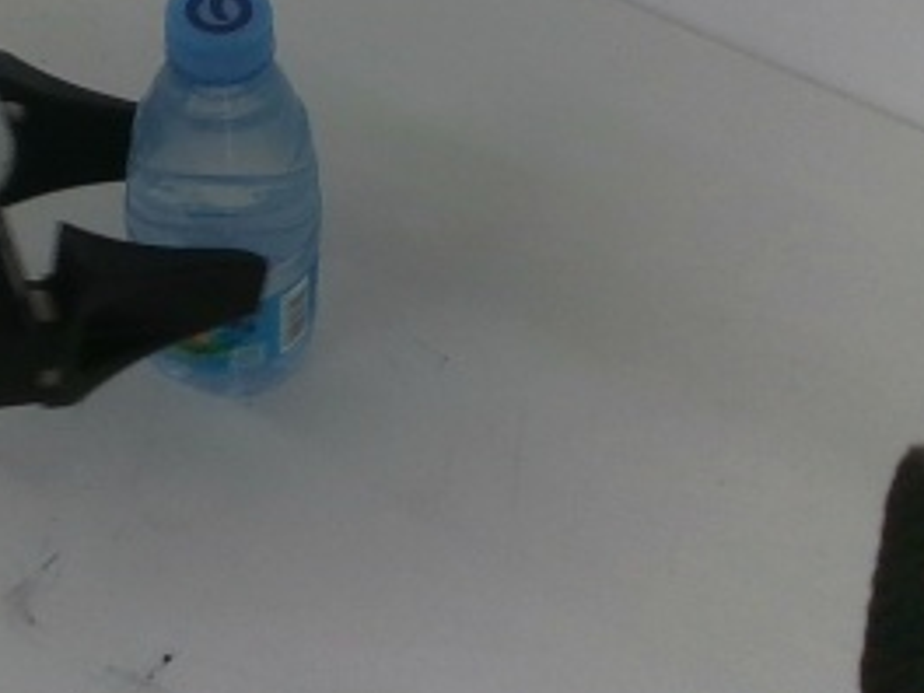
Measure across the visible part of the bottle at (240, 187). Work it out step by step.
Physical size ≈ 5.8 cm
Opposite edges: (127, 187), (316, 187)
Size in the image = 316 - 127 = 189 px
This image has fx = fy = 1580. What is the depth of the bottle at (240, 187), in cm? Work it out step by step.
Distance = focal length * physical size / size in the image = 1580 * 5.8 / 189 = 48.5 cm
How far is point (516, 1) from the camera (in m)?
0.713
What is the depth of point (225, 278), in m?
0.475
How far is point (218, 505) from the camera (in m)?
0.540
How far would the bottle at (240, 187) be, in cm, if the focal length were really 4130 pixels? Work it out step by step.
Distance = focal length * physical size / size in the image = 4130 * 5.8 / 189 = 126.7 cm
